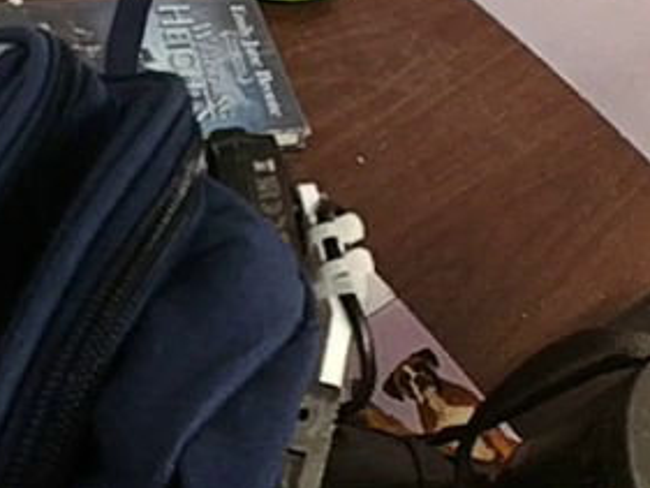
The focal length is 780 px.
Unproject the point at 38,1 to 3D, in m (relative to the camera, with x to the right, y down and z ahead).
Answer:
(-0.213, -0.183, 0.537)

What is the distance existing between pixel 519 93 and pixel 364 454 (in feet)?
1.688

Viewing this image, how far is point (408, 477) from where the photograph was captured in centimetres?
20.7

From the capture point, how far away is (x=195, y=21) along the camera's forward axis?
0.566 m

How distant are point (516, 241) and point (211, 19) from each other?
283mm

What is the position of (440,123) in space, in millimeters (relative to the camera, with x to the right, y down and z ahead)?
(93, -94, 610)

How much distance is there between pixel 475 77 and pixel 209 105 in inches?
9.94

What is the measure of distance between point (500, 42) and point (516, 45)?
0.056 ft

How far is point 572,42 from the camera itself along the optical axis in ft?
2.452

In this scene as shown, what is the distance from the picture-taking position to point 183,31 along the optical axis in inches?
21.93

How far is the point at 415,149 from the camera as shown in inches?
23.11

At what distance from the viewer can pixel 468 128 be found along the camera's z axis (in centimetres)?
61.8

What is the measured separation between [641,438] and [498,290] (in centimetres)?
38.3

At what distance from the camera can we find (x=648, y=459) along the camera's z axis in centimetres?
15.5

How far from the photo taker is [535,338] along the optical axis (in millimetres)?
524

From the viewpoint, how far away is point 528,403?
0.203m

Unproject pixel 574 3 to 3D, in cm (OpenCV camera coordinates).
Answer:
(25.3, -23.1, 72.2)
